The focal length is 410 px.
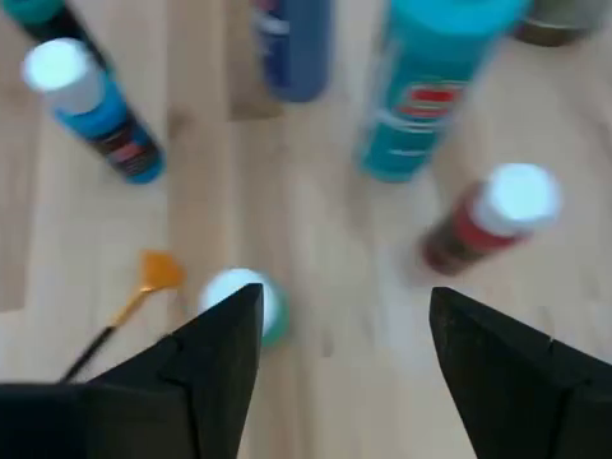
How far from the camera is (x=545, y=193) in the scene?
163mm

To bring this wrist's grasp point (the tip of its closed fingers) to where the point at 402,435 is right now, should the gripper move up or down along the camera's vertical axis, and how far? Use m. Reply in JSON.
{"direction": "down", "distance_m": 0.096}

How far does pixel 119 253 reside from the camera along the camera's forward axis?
0.864ft

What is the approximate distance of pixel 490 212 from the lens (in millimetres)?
169

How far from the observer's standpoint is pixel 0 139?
0.289 metres

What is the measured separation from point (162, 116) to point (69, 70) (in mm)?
105

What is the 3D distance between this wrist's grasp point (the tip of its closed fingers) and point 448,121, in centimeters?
13.8

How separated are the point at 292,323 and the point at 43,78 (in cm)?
17.7

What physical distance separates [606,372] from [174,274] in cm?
23.3

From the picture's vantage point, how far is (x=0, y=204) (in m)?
0.275

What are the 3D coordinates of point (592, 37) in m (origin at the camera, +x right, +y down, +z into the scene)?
(0.214, -0.144, 0.305)

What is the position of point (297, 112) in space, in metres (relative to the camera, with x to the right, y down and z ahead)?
(-0.006, -0.082, 0.290)

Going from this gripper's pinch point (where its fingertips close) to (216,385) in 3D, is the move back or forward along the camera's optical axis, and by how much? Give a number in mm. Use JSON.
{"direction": "back", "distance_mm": 39}

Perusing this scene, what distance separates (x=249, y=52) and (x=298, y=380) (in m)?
0.231

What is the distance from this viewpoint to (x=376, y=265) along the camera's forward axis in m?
0.258

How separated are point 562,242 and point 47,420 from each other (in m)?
0.291

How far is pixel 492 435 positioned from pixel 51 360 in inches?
10.00

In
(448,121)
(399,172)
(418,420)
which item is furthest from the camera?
(399,172)

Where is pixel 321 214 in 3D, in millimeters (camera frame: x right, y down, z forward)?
(10, -9, 268)

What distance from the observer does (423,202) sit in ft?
0.884

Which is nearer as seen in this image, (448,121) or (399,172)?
(448,121)

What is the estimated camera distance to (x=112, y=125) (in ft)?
0.709

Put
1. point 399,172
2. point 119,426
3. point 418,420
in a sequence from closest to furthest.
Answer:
point 119,426, point 418,420, point 399,172

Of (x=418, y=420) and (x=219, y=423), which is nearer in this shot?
(x=219, y=423)

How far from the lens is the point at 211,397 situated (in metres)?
0.067

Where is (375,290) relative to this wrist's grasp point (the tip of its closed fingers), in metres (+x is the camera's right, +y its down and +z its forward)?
(0.031, 0.018, 0.145)

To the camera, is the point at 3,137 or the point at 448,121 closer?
the point at 448,121
